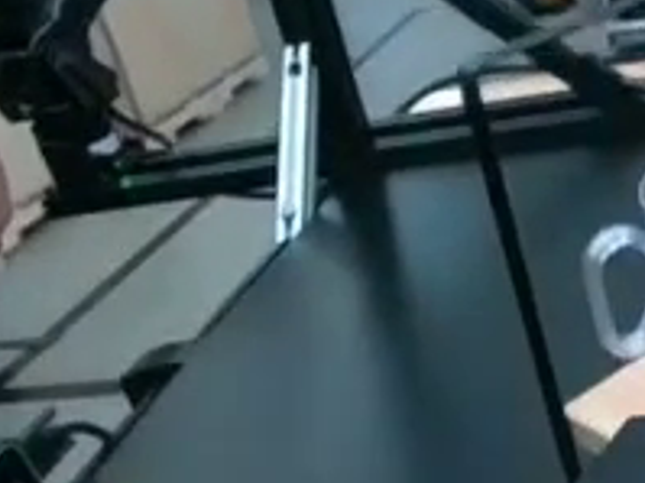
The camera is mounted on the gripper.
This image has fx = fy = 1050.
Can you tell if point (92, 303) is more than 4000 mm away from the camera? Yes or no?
no
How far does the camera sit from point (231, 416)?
543 mm
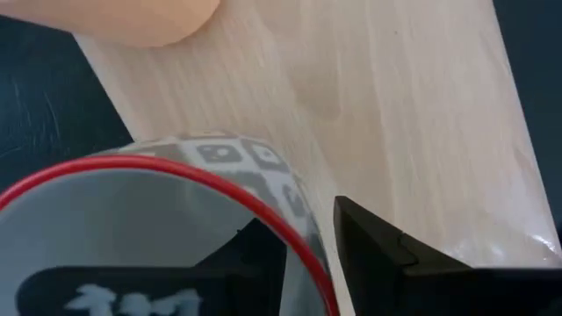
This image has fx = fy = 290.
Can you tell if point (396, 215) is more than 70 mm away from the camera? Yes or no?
yes
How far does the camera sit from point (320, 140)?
151 mm
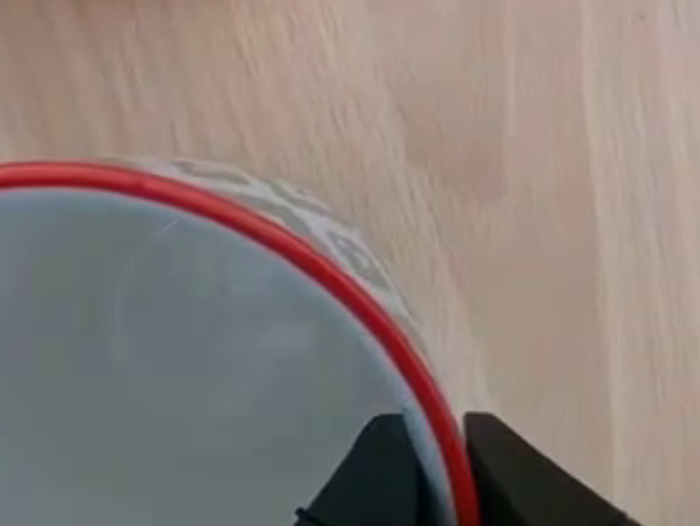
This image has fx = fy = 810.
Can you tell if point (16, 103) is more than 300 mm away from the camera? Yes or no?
no
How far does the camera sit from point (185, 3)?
174 mm
